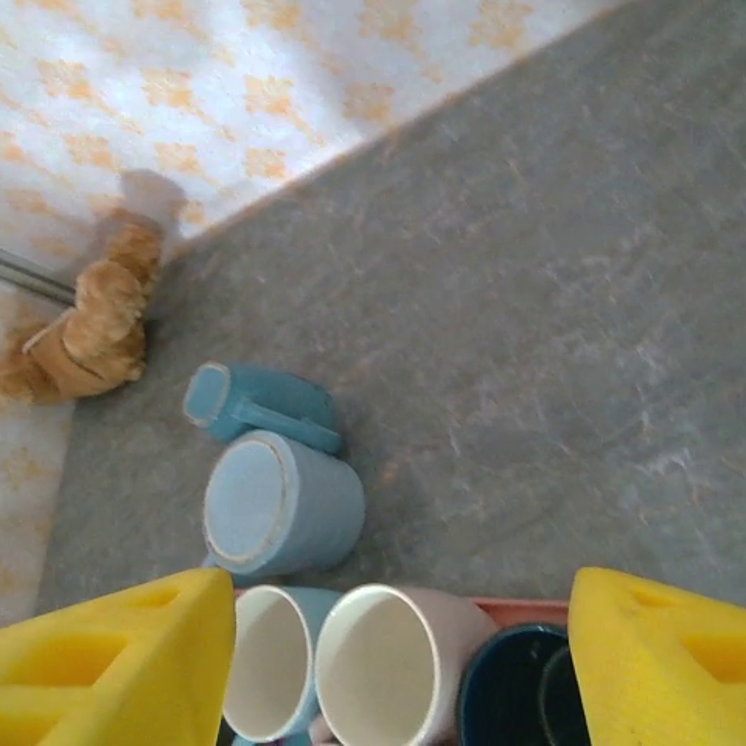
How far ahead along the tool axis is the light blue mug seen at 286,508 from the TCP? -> approx. 25.9cm
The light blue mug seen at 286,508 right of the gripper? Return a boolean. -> false
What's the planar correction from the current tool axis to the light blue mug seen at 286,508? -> 7.8cm left; 19.3cm down
